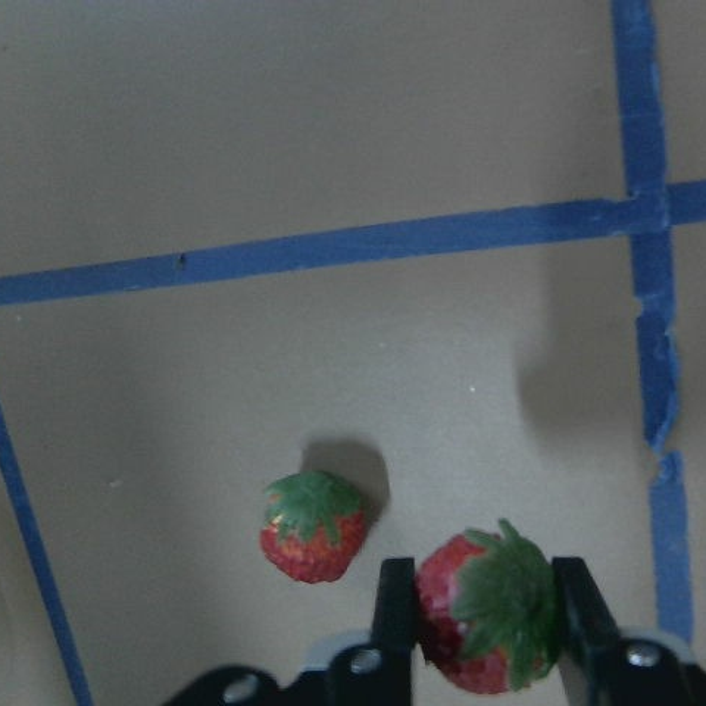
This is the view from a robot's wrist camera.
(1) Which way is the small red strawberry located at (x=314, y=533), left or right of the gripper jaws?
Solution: left
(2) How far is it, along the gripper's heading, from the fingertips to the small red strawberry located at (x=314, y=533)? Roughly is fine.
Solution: about 4 centimetres
